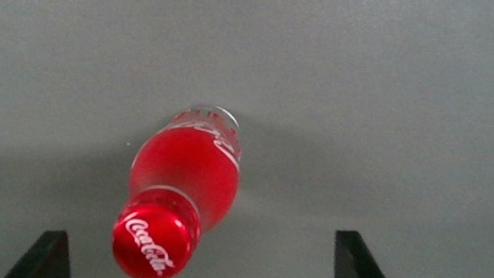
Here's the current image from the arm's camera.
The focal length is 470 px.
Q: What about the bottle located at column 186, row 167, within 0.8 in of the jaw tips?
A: No.
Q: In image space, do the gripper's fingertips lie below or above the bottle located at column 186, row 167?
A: Below.
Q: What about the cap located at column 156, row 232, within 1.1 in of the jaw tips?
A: Yes.
